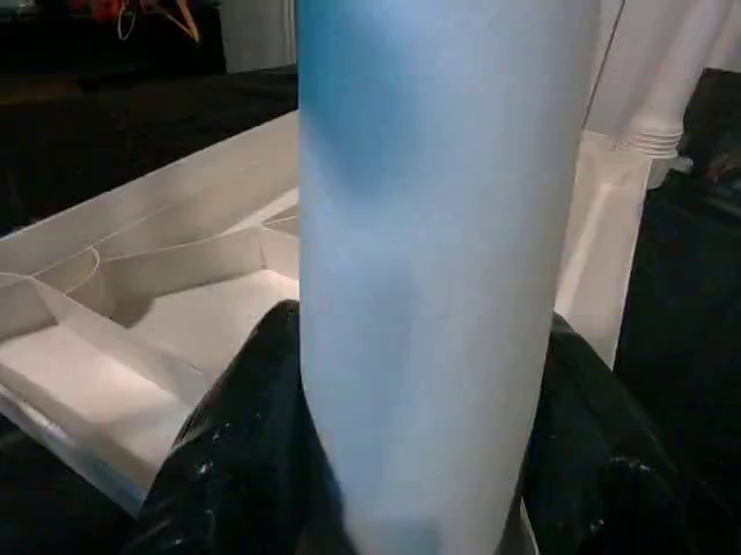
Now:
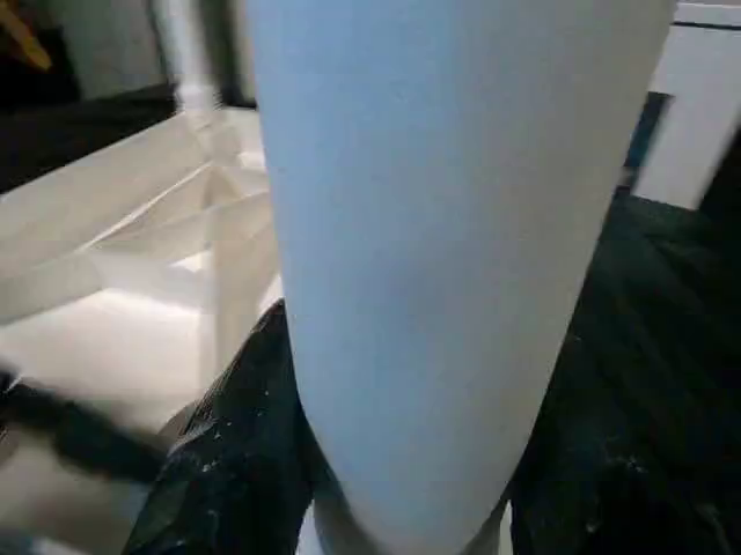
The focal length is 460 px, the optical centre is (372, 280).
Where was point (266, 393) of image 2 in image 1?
on the gripper
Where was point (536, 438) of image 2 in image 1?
on the gripper
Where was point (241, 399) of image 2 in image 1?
on the gripper
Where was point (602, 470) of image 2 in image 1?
on the gripper
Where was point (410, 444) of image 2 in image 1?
out of view
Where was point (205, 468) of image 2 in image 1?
on the gripper
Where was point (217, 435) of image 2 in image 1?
on the gripper
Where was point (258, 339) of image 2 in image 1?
on the gripper
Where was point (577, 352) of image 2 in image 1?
on the gripper
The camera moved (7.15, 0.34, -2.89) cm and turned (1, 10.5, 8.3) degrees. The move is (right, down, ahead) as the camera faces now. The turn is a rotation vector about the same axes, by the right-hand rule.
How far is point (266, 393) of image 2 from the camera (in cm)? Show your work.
Match in image 1: it moves with the camera, so can't triangulate
Depth by eye ≈ 6.9 cm
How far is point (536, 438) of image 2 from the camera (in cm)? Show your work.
Match in image 1: it moves with the camera, so can't triangulate
Depth by eye ≈ 7.4 cm
